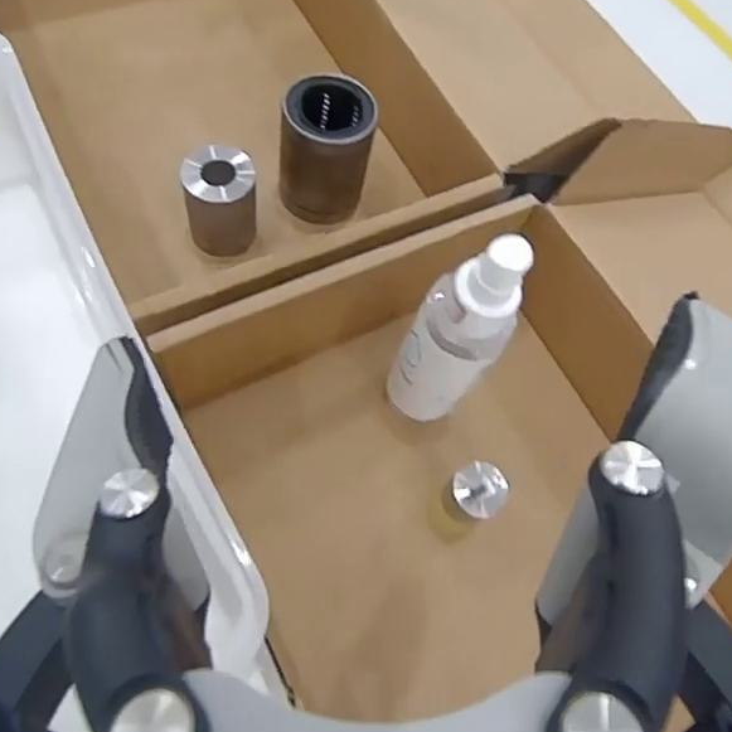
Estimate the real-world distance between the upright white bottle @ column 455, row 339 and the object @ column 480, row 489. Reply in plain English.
Estimated: 0.072 meters.
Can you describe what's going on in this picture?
A two-fingered gripper is reaching over open cardboard boxes placed side by side. The nearer box holds a clear bottle with a white cap and a small shiny metal-topped piece, while the farther one holds two hollow metal cylinders. The edge of a white plastic container runs along the left.
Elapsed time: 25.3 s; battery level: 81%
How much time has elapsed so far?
The elapsed time is 25.3 s.
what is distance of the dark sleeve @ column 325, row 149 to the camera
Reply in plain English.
It's 0.315 meters away.
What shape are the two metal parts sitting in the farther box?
Hollow cylinders
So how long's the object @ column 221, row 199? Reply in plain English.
0.061 meters, roughly.
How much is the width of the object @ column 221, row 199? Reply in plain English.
Around 0.036 meters, I'd say.
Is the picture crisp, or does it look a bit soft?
It looks a bit soft, with fine details such as the bottle's label slightly blurred.
